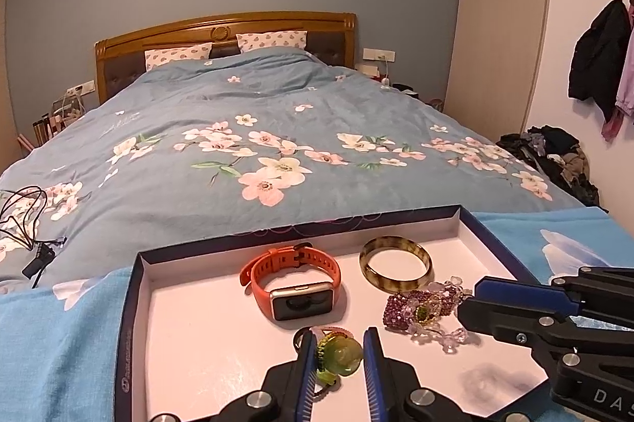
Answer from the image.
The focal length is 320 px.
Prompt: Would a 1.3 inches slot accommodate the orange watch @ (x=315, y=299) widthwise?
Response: Nope.

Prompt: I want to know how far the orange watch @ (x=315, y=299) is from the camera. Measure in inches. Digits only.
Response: 8.2

